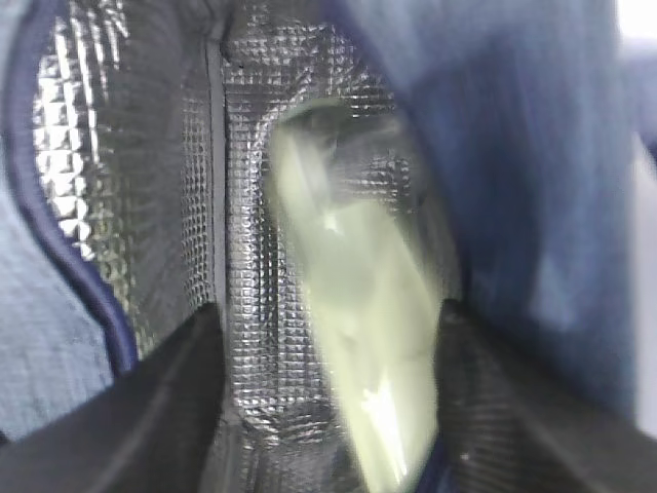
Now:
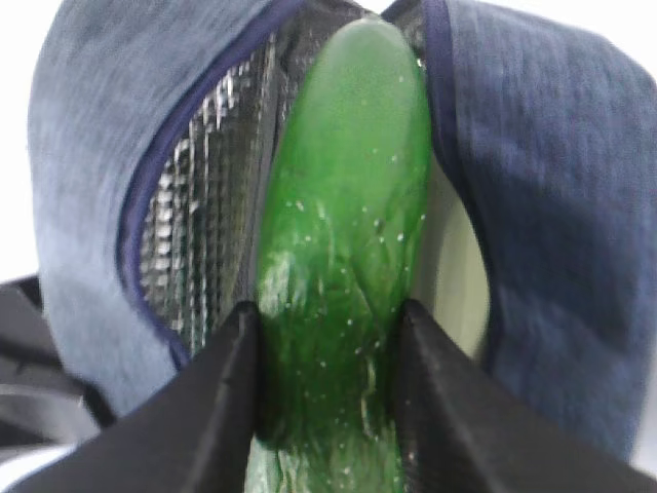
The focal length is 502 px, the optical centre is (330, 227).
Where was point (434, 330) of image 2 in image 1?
on the gripper
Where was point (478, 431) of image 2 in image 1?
on the gripper
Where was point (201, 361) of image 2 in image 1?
on the gripper
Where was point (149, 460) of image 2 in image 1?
on the gripper
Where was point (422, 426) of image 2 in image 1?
on the gripper
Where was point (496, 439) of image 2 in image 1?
on the gripper
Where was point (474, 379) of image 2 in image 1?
on the gripper
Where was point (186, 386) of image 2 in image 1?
on the gripper
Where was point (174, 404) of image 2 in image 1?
on the gripper
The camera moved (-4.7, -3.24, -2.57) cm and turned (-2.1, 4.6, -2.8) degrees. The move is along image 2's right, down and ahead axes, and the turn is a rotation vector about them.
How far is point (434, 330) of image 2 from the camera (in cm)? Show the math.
In image 1: it moves with the camera, so can't triangulate
Depth ≈ 10.1 cm
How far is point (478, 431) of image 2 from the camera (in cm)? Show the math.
In image 1: it moves with the camera, so can't triangulate
Depth ≈ 6.9 cm
